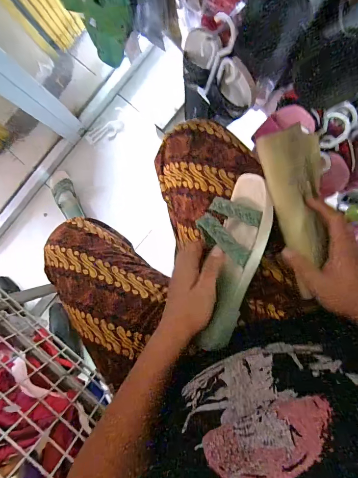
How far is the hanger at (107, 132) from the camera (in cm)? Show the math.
Edges: (88, 142), (124, 123)
Actual size ≈ 14.5 cm
Size in pixels = √((124 - 88)² + (142 - 123)²) = 41 px
Focal length ≈ 290 px
Depth = focal length × actual size / size in pixels = 290 × 14.5 / 41 = 102.6 cm
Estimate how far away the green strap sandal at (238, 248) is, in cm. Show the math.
Edges: (259, 175), (197, 343)
Actual size ≈ 21.7 cm
Size in pixels = √((259 - 197)² + (343 - 175)²) = 179 px
Depth = focal length × actual size / size in pixels = 290 × 21.7 / 179 = 35.2 cm
